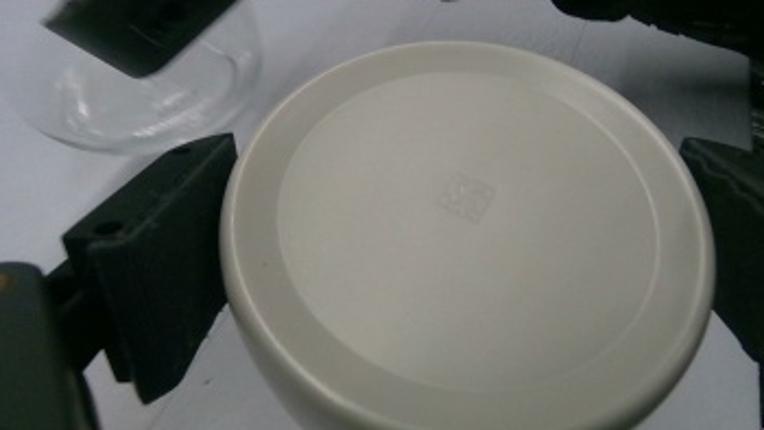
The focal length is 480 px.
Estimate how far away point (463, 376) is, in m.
0.062
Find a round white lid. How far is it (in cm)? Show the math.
Position in the image: (468, 269)
Endpoints: (223, 248), (710, 248)
Size in pixels = 710 - 223 = 487 px
Actual size ≈ 7.4 cm
Depth = focal length * actual size / size in pixels = 480 * 7.4 / 487 = 7.3 cm
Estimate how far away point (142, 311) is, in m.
0.064
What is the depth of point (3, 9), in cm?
28.1
